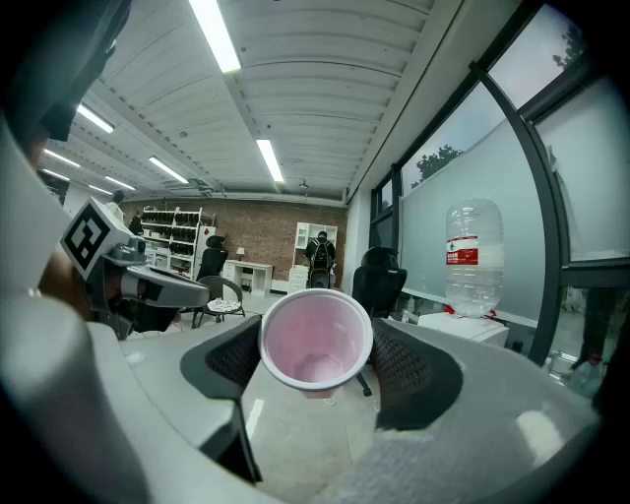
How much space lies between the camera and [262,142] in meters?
1.662

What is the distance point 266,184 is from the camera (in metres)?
3.369

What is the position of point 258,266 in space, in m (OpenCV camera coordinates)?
(-1.223, 0.357, 3.214)

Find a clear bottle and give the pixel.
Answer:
[474,259]

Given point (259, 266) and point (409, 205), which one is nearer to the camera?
point (409, 205)

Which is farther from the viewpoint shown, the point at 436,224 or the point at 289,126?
the point at 289,126

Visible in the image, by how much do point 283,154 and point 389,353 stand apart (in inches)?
114.88

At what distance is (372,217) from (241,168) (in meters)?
2.873

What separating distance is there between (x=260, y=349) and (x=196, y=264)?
428.2 centimetres

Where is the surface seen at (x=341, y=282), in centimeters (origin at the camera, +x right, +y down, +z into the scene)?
(68.8, 77.6, 355.9)

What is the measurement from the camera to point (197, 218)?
3.239 m

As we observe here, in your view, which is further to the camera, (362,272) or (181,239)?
(181,239)

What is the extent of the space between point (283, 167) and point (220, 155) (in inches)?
50.79

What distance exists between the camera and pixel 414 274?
4.619ft

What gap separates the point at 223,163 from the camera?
2581 millimetres

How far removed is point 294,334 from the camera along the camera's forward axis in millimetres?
97

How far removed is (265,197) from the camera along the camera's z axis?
344.4cm

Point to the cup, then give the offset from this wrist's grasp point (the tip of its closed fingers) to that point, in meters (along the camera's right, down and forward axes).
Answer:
[315, 342], offset (0.009, 0.015, -0.006)

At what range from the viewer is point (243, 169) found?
279.3 centimetres
